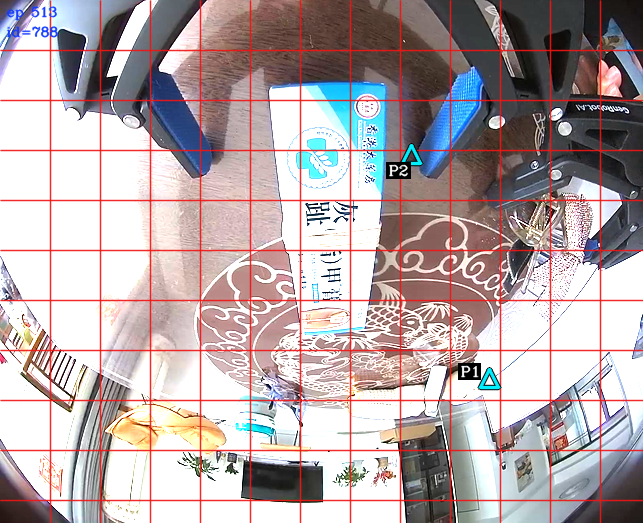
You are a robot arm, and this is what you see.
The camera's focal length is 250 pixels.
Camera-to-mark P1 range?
22.0 cm.
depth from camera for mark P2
11.0 cm.
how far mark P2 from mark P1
29.1 cm.
